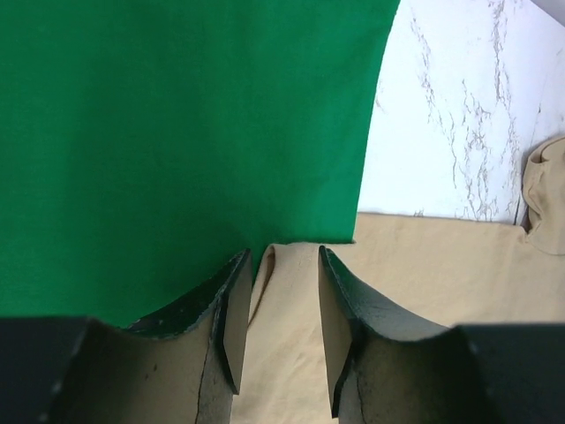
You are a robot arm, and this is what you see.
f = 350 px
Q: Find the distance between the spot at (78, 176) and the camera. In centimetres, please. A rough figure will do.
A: Around 11 cm.
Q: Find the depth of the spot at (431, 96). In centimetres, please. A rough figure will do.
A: Looks like 29 cm.
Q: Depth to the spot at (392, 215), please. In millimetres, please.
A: The depth is 293 mm.
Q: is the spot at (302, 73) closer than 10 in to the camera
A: yes
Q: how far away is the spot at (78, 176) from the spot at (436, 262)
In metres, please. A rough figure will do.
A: Around 0.31 m.
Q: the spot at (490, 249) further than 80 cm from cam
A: no
